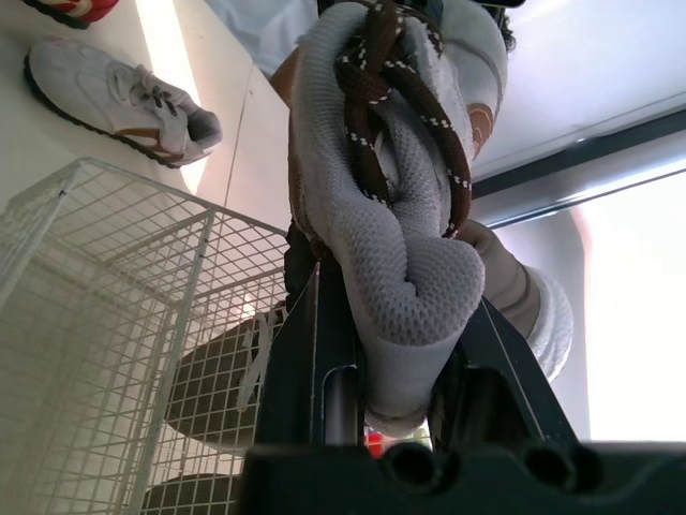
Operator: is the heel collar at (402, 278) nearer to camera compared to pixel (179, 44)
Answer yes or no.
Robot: Yes
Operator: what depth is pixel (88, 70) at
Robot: 33.0 cm
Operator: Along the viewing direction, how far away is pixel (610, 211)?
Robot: 101.0 cm
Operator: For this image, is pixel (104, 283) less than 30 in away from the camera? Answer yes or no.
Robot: Yes
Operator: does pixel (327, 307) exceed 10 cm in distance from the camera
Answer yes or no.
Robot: No
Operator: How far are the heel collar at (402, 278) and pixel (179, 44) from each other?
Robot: 56.4 cm
